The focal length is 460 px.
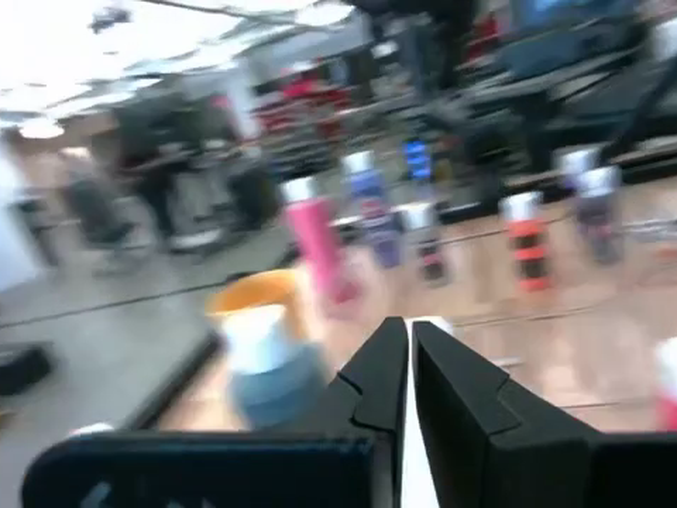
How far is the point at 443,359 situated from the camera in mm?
82

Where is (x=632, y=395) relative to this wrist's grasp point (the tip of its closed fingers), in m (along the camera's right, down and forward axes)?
(0.173, 0.072, 0.173)

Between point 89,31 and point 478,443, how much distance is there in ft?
14.211

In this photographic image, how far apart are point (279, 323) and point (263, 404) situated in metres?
0.039

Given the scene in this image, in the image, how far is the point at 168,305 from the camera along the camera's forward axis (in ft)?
8.826

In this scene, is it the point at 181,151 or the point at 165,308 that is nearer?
the point at 165,308

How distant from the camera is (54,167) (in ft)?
12.042

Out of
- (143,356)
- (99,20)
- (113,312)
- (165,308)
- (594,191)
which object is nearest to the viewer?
(594,191)

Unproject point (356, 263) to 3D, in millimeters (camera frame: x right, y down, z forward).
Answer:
(22, 11, 547)

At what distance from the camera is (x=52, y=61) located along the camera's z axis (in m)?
3.625

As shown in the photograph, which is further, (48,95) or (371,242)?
(48,95)

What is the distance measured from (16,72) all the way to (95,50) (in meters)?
0.636

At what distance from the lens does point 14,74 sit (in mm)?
3646

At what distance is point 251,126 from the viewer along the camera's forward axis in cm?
354.4

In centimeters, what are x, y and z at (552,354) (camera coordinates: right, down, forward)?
(16.3, 7.7, 33.7)

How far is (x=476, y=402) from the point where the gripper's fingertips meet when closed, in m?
0.043

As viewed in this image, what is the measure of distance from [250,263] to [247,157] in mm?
1118

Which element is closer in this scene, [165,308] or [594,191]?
[594,191]

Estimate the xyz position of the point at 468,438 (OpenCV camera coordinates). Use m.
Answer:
(0.019, 0.027, 0.064)

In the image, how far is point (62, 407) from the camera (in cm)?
211.6

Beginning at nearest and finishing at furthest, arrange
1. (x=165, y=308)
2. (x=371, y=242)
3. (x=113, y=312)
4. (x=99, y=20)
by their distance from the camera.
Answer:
(x=371, y=242) < (x=165, y=308) < (x=113, y=312) < (x=99, y=20)

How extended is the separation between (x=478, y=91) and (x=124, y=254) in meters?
3.647

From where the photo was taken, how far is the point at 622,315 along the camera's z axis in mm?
353

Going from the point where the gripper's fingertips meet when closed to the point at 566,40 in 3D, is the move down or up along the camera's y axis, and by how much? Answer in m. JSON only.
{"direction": "up", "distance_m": 0.552}

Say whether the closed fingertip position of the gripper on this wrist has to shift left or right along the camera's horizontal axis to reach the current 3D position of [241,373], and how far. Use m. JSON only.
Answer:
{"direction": "left", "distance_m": 0.065}

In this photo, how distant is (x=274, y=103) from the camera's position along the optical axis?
3497mm

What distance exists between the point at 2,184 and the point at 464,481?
4.532 m
